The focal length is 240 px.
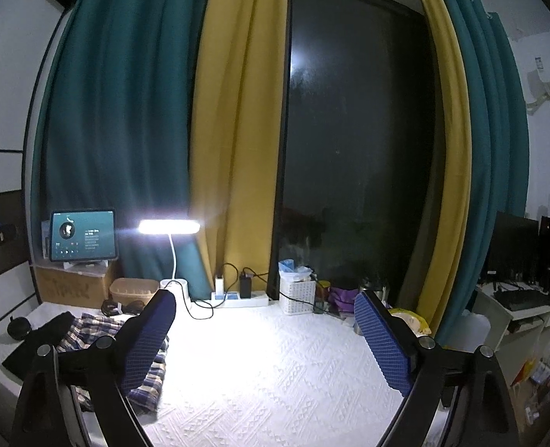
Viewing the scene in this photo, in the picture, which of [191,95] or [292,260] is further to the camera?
[292,260]

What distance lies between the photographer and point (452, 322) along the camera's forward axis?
0.759m

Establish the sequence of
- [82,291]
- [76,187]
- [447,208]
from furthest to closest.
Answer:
[447,208] > [76,187] > [82,291]

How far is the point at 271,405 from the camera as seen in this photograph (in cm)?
35.3

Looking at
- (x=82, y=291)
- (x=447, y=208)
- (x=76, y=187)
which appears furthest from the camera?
(x=447, y=208)

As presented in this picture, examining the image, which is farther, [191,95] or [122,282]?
[122,282]

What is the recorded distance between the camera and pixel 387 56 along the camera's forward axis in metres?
0.727

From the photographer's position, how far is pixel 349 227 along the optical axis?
2.716ft

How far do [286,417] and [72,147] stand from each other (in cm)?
97.9

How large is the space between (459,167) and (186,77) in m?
0.920

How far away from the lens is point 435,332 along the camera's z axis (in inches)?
29.90

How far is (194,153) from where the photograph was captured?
57.5 cm

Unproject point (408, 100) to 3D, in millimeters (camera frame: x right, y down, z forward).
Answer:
(558, -509, 771)

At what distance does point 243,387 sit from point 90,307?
1.743ft

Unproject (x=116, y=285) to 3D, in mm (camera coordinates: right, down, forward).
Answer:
(-505, 200, 618)

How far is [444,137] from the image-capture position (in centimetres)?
70.5

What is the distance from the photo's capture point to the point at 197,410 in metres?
0.319

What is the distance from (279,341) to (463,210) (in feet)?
2.458

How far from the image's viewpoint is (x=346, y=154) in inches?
30.87

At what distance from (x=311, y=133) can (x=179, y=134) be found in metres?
0.425

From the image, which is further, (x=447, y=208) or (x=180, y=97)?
(x=447, y=208)

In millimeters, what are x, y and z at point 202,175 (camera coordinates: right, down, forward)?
(-190, -127, 595)

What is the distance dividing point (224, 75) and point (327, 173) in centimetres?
45.9
